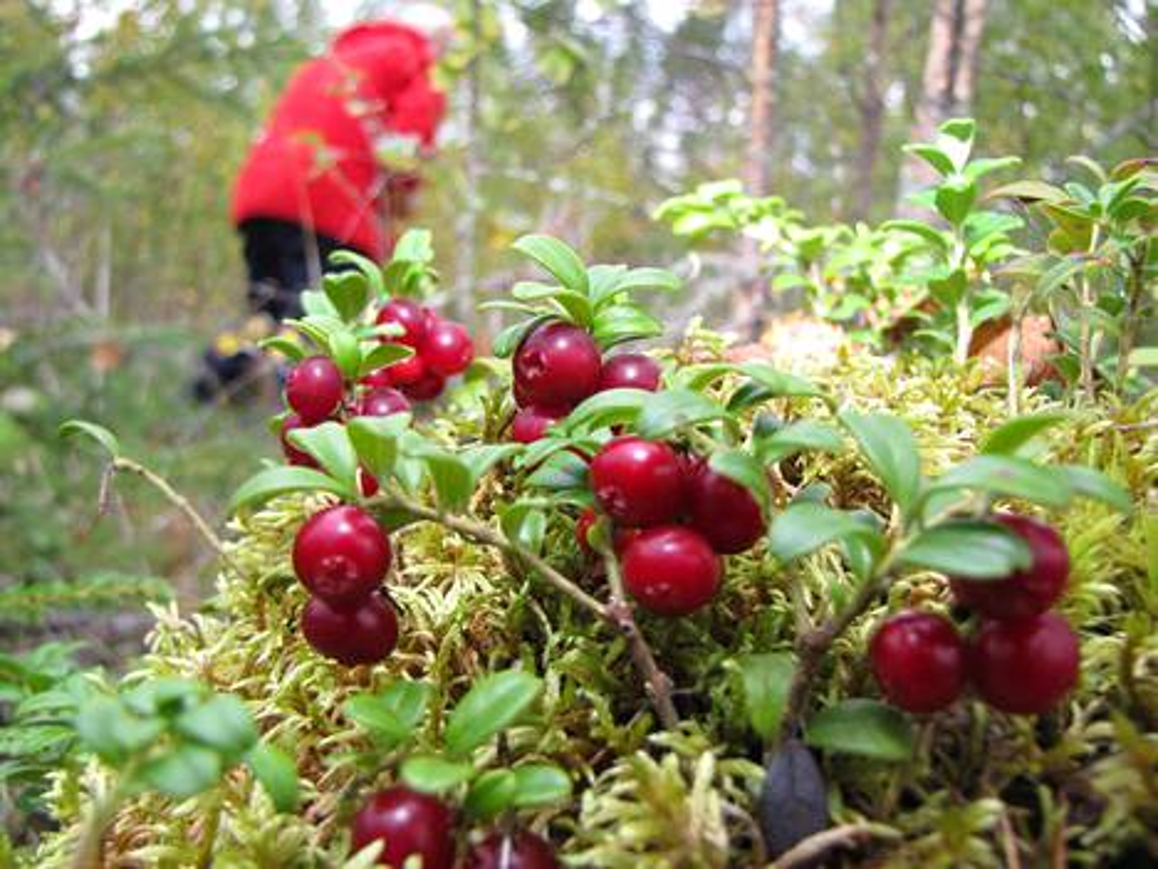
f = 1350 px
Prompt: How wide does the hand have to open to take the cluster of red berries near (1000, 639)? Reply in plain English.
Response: The estimated width of the cluster of red berries near (1000, 639) is 1.8 cm.

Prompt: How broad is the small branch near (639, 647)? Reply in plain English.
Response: The small branch near (639, 647) measures 0.2 cm across.

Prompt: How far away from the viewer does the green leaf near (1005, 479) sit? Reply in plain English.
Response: Judging by eye, the green leaf near (1005, 479) is 11.5 cm from the camera.

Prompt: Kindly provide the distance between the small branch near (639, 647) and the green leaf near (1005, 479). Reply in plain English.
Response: The estimated distance from the green leaf near (1005, 479) to the small branch near (639, 647) is 4.1 cm.

